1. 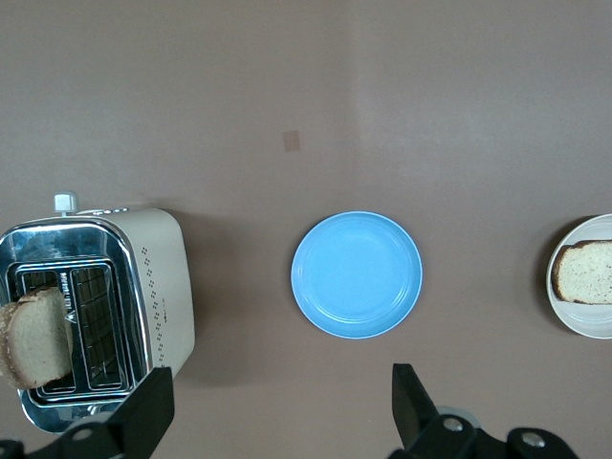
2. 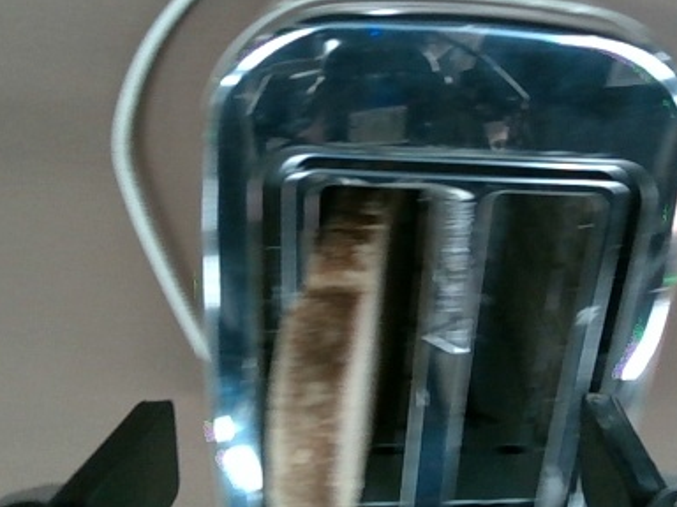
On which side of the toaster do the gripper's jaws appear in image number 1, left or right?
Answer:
Right.
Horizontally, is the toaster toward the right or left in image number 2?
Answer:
Right.
